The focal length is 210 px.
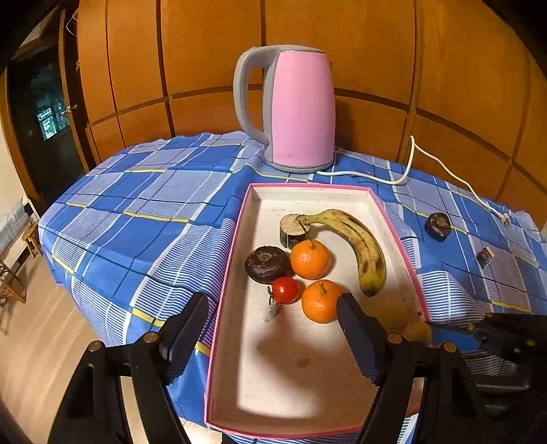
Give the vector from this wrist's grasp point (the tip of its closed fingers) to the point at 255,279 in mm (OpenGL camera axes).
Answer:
(-15, -5, -70)

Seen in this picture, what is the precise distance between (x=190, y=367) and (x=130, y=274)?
0.479 feet

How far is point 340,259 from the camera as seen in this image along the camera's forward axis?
0.755 feet

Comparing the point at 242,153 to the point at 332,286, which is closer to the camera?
the point at 332,286

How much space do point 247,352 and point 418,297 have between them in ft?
0.550

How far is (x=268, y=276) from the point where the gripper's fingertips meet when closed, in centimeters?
6.4

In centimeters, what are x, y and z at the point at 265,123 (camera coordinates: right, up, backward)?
(-1.1, 20.4, -33.6)

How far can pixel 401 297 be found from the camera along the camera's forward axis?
0.187 meters

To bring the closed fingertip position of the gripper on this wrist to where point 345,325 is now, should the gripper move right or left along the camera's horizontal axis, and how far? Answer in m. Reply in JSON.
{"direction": "right", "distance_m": 0.038}

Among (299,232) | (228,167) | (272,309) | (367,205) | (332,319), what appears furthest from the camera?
(228,167)

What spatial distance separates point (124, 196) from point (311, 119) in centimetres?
40.6

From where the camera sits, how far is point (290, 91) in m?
0.278

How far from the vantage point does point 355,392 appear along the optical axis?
0.415 ft

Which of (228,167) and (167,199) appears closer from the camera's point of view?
(167,199)

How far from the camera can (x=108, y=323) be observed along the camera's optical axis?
179 mm

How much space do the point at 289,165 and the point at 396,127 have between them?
1.016 feet

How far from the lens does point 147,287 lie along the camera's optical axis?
0.203 meters

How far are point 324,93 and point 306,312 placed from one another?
334 millimetres

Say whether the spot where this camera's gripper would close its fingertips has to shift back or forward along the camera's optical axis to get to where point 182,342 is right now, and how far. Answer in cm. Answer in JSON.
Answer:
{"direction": "back", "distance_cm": 5.6}

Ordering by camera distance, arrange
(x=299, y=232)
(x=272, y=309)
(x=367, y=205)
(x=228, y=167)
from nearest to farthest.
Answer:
(x=272, y=309)
(x=299, y=232)
(x=367, y=205)
(x=228, y=167)

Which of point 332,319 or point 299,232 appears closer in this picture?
point 332,319

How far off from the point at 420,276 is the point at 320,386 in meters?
0.169

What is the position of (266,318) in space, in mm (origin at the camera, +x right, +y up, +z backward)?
(-5, -73, -183)

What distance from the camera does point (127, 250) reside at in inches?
9.71

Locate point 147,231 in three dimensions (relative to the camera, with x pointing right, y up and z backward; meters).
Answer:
(-0.190, 0.010, -0.280)

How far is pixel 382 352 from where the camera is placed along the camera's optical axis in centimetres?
6.4

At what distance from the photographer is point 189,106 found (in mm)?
555
